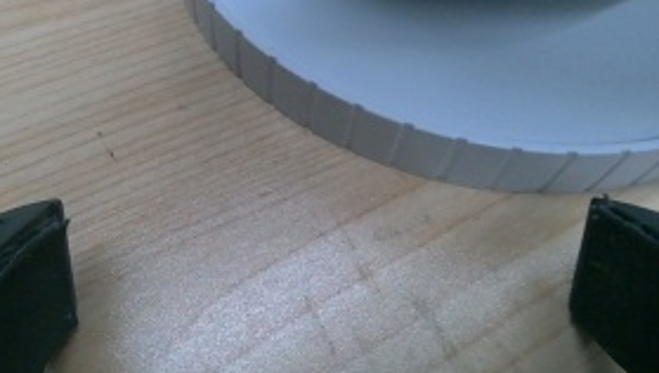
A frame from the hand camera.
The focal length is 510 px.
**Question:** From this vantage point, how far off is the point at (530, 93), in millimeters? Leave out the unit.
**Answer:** 133

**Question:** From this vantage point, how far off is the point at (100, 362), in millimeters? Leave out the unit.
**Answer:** 101

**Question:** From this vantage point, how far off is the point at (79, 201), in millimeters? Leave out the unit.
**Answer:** 117

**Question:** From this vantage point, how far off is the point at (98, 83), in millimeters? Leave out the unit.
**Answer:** 133

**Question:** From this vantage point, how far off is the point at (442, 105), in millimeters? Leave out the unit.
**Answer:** 128

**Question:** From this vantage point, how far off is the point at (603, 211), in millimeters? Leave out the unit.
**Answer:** 82

